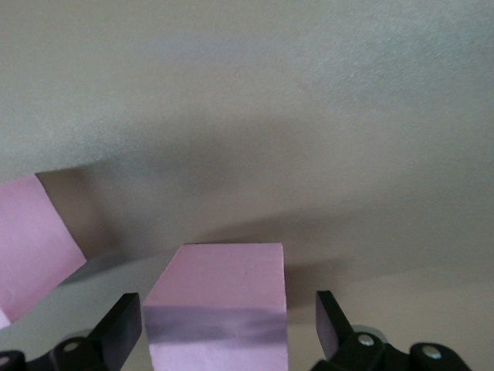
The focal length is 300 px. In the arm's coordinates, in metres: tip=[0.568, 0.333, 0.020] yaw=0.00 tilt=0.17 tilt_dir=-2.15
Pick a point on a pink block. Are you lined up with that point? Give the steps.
Pink block: at (220, 297)
Where the gripper would land: (229, 295)
Offset right in the image ~ 0.002 m
Offset up in the image ~ 0.022 m
Image right, in the arm's axes = (cos(yaw), sin(yaw)) = (cos(0.00), sin(0.00)) = (1.000, 0.000)
Image up, in the arm's axes = (-sin(yaw), cos(yaw)) = (0.000, 1.000)
Move = offset right * image right + offset up * image up = 0.002 * (1.000, 0.000) + 0.022 * (0.000, 1.000) = (0.002, 0.022) m
New position = tip + move = (0.568, 0.333) + (0.002, 0.022) = (0.570, 0.355) m
Distance to move = sqrt(0.002**2 + 0.022**2) = 0.022 m
Lined up (within 0.02 m)? 0.022 >= 0.02, so no
